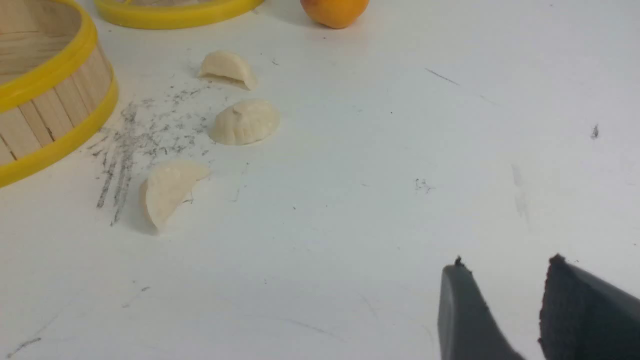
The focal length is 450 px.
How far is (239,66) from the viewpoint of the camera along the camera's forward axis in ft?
1.381

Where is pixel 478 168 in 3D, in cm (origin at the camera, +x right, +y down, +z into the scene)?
(10.7, -1.4, 32.5)

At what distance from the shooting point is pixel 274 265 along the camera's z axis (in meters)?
0.267

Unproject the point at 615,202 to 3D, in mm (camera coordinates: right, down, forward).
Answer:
(185, 9, 295)

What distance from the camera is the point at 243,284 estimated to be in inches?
10.15

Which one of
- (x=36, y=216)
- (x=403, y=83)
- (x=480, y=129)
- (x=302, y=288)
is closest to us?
(x=302, y=288)

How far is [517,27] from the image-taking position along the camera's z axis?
49.3cm

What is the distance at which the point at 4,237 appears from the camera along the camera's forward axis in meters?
0.291

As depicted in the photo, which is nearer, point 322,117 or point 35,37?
point 322,117

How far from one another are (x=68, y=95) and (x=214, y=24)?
0.231m

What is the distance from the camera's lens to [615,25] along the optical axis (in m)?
0.488

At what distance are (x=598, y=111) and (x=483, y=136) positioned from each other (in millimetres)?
105

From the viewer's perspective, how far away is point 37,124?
32.3 centimetres

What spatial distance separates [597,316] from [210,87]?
389 mm

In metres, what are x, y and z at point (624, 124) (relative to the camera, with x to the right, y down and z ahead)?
(0.231, -0.050, 0.356)

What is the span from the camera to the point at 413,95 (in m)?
0.400

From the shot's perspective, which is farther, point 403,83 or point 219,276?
point 403,83

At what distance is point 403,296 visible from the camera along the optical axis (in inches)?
9.79

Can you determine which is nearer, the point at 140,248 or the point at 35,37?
the point at 140,248

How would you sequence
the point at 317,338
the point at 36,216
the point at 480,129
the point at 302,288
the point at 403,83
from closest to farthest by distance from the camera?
1. the point at 317,338
2. the point at 302,288
3. the point at 36,216
4. the point at 480,129
5. the point at 403,83

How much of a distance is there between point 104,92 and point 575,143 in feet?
1.220

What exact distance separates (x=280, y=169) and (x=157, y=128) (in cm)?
12.0

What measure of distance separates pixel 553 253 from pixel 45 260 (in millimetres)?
303
